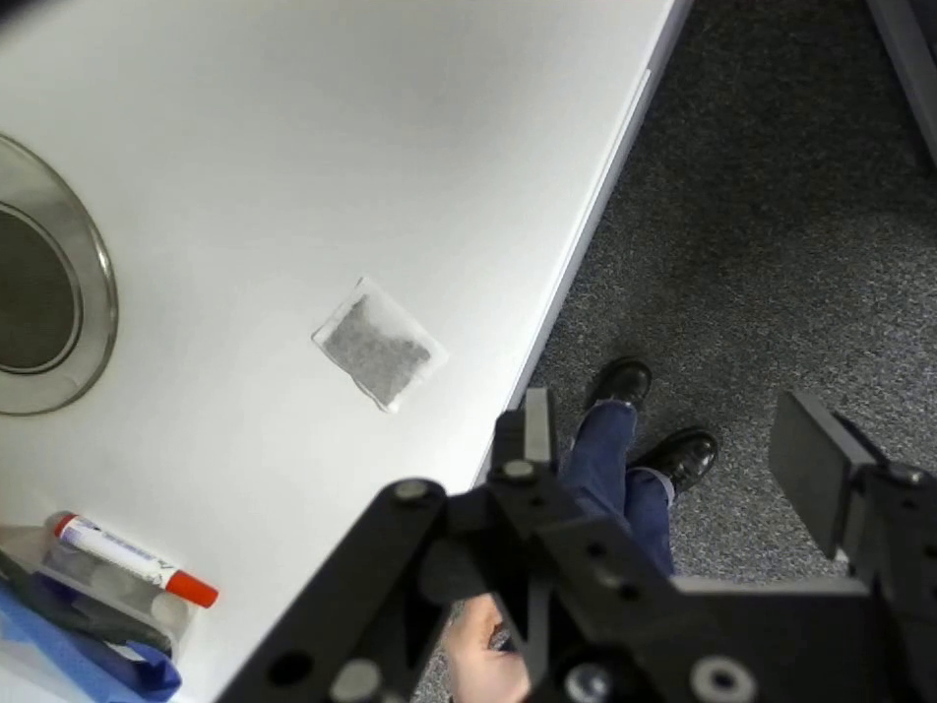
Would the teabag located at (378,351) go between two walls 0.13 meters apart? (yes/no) yes
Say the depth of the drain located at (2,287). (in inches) 20.7 inches
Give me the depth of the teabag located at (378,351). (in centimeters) 49.5 centimeters
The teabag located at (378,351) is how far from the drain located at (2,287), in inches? 11.3 inches
